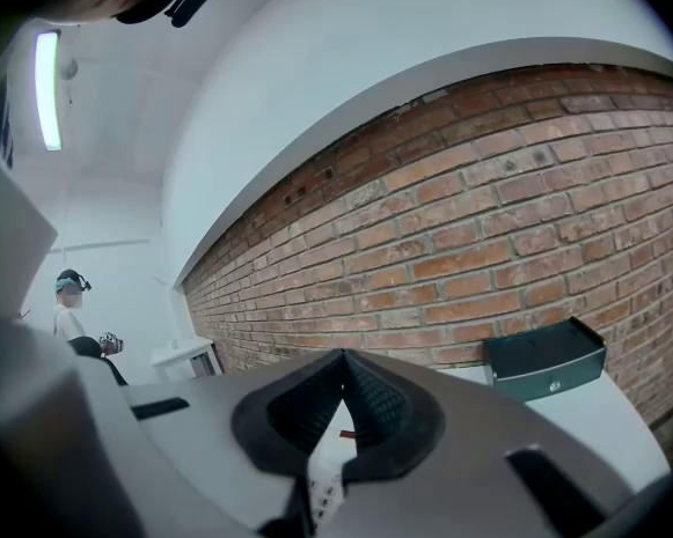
point (361, 194) camera distance: 0.46 metres
estimated depth of point (498, 282): 0.31 metres
excess range of point (192, 344) relative to point (374, 314): 1.00 metres
distance point (411, 242) to point (333, 407): 0.40 metres
